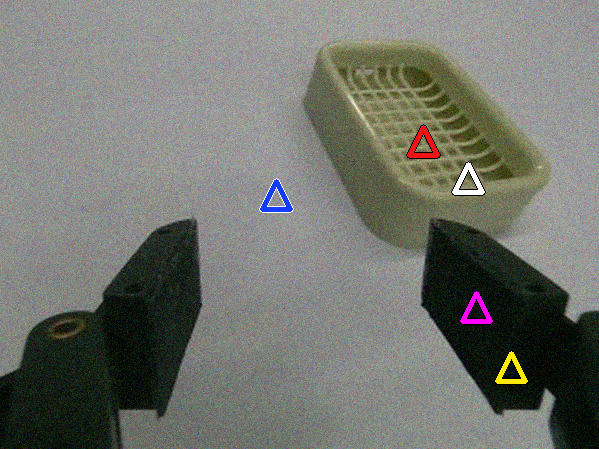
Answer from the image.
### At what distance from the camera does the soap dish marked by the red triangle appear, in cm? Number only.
21.7

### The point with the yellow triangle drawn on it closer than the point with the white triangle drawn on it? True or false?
true

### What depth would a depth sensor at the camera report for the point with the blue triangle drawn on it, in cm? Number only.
19.6

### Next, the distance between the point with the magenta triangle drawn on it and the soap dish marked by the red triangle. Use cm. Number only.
14.9

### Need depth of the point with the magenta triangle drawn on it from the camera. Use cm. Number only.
8.5

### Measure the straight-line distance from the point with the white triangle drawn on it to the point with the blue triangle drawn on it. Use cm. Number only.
9.8

